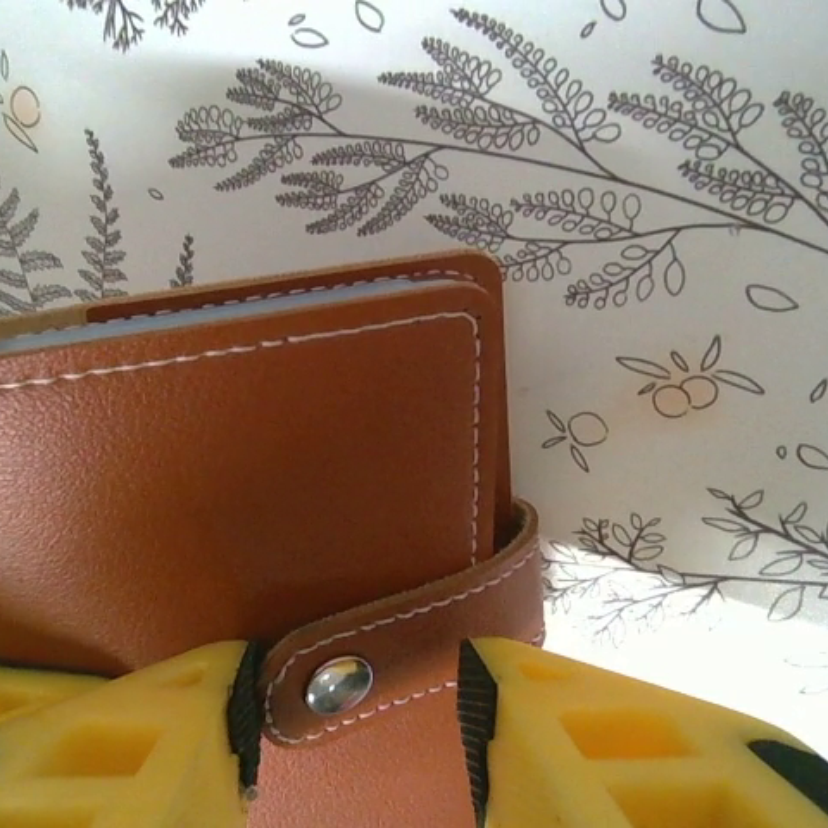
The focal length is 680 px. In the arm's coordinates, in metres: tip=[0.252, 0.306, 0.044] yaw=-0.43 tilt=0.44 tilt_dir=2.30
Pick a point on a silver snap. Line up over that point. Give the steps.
Silver snap: pixel (338, 685)
Spot straight below the gripper: (363, 670)
Offset right in the image ~ -0.002 m
Offset up in the image ~ 0.001 m
Image right, in the arm's axes = (cos(yaw), sin(yaw)) = (cos(-0.43), sin(-0.43)) = (0.909, -0.417)
Image up, in the arm's axes = (-sin(yaw), cos(yaw)) = (0.417, 0.909)
Move = offset right * image right + offset up * image up = -0.002 * (0.909, -0.417) + 0.001 * (0.417, 0.909) = (-0.001, 0.002) m
Target = tip + move = (0.252, 0.306) + (-0.001, 0.002) = (0.251, 0.308) m
Distance to move = sqrt((-0.001)**2 + 0.002**2) = 0.002 m
Lined up before the move (within 0.02 m)? 0.002 < 0.02, so yes
